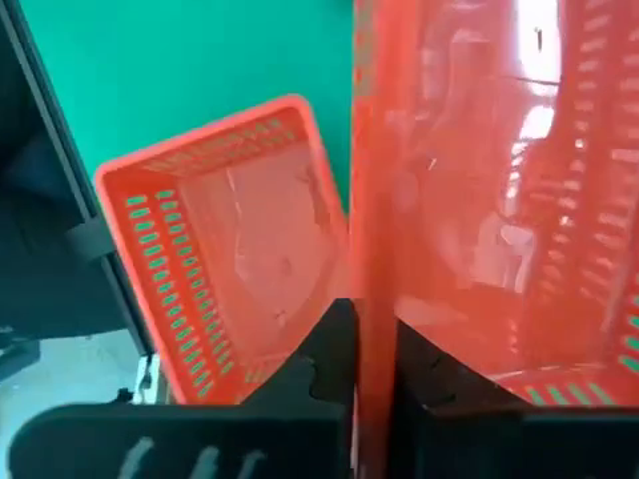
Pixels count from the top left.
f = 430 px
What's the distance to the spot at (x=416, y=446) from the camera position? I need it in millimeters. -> That's 61 millimeters.
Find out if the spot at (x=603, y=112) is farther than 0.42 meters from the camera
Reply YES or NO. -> NO
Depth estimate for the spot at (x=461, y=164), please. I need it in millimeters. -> I'd estimate 218 millimeters.
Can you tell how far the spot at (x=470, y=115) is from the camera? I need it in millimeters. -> It's 214 millimeters away.
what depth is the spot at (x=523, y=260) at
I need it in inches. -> Roughly 9.2 inches.
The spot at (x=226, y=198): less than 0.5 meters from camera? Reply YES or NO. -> YES
